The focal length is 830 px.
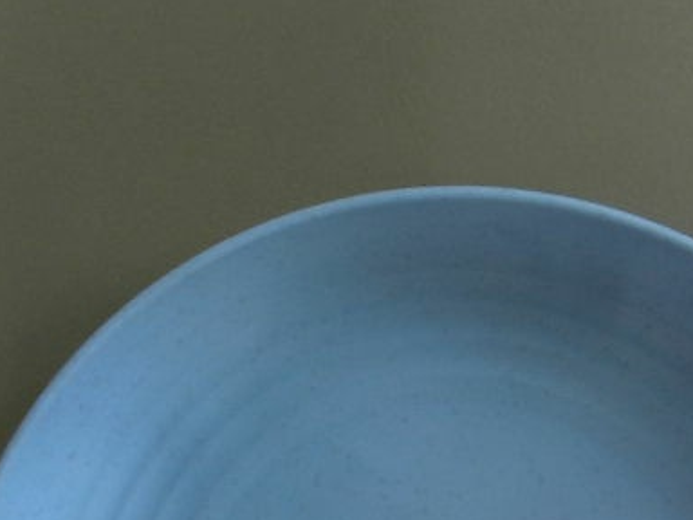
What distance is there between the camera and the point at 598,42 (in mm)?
210

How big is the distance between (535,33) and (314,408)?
10.9 centimetres

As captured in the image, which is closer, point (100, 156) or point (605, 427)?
point (605, 427)

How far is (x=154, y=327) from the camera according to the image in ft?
0.623

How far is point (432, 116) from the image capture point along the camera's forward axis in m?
0.215

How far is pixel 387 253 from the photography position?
0.624 ft

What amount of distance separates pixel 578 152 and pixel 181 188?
0.103 meters

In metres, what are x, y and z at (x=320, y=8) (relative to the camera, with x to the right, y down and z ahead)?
(-0.007, -0.066, 0.225)

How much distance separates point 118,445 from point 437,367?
0.077m

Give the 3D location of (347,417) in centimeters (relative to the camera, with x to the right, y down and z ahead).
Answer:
(0.0, 3.9, 20.3)

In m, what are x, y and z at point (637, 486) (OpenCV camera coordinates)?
(0.068, 0.053, 0.189)

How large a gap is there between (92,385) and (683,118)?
153 millimetres

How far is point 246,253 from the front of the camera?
0.187 m

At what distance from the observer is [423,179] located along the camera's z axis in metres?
0.214

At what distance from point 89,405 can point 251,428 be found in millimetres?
38

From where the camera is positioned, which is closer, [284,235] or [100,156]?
[284,235]

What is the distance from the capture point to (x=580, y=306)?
18.9 centimetres

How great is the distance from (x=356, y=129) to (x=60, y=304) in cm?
9.1

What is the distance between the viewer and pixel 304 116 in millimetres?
222

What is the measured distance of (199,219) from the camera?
22.3cm

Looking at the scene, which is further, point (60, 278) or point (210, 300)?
point (60, 278)
